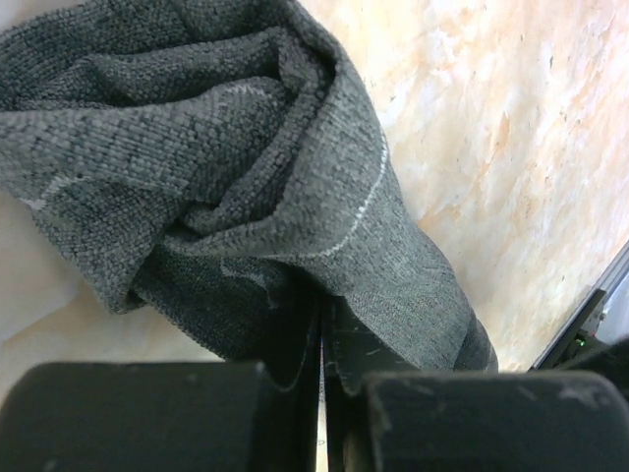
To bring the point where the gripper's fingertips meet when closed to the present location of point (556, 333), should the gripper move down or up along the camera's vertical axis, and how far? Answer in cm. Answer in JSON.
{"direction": "down", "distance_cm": 8.7}

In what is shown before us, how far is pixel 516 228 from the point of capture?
282mm

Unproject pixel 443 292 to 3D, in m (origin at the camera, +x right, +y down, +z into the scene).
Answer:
(0.053, 0.023, 0.174)

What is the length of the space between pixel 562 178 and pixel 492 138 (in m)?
0.132

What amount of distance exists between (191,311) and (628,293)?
78.4cm

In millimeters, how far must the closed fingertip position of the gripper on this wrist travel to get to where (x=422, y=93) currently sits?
89

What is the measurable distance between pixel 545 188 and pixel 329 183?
10.40 inches

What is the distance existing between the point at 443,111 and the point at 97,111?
0.473 ft

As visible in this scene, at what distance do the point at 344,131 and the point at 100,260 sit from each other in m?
0.060

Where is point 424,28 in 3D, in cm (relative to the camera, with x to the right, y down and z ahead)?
(4.1, -7.8, 15.8)

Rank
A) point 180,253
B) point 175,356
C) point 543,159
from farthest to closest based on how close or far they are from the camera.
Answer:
point 543,159, point 175,356, point 180,253

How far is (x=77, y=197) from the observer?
0.087m

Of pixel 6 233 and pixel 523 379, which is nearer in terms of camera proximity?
pixel 523 379

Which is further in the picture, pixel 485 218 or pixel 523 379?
pixel 485 218

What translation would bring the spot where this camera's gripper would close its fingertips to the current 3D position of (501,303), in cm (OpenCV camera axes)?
(13.4, 3.0, 15.8)

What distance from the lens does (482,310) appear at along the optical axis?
28.5 centimetres

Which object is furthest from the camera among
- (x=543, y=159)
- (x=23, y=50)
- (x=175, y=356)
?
(x=543, y=159)

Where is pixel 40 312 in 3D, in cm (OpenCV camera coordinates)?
(-6.4, 1.8, 10.0)

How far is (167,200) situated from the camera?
9.4cm

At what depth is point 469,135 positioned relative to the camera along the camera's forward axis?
0.204 metres

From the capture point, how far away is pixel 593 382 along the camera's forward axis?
32 millimetres

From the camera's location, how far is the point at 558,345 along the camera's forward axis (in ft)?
1.505

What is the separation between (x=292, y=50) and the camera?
0.319 feet

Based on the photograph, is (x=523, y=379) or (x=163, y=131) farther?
(x=163, y=131)

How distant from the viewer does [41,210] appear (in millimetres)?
87

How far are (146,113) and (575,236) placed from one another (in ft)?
1.331

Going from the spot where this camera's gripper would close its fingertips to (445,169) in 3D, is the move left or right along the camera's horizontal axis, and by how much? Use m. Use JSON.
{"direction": "right", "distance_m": 0.059}
